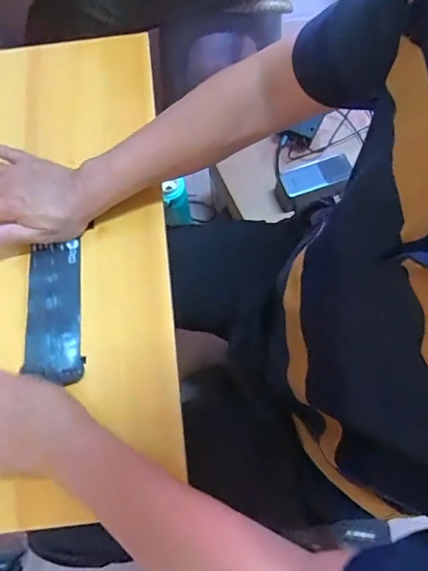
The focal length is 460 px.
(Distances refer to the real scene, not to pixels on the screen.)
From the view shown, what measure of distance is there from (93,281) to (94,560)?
31.9 centimetres

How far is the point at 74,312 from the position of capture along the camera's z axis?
1.673 feet

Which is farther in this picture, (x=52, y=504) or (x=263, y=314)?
(x=263, y=314)

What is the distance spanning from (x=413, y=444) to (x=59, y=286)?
391mm

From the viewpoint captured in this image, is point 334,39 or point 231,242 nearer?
point 334,39

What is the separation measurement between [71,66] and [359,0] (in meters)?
0.432

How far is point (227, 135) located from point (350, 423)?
30.0cm

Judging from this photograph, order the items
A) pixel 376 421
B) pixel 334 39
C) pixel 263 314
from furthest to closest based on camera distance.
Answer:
pixel 263 314 > pixel 334 39 > pixel 376 421

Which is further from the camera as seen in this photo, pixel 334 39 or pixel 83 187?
pixel 83 187

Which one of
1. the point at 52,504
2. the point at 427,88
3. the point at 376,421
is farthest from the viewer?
the point at 52,504

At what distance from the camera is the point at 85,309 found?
0.515m

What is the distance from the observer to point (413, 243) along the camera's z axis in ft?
0.903

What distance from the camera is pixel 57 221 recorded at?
1.625ft

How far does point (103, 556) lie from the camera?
524 millimetres

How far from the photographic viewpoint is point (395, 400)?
0.979 ft

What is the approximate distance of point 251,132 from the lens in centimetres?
46.5

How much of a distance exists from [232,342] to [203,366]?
4.8 cm

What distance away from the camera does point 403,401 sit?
0.951 feet

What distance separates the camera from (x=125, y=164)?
0.483m

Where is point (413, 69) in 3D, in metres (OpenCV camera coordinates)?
(0.128, -0.139, 0.294)

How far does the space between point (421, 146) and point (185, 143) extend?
0.255 m

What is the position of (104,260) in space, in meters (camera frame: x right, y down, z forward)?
(-0.132, -0.030, 0.550)

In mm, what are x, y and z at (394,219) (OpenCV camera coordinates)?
(120, -44, 303)
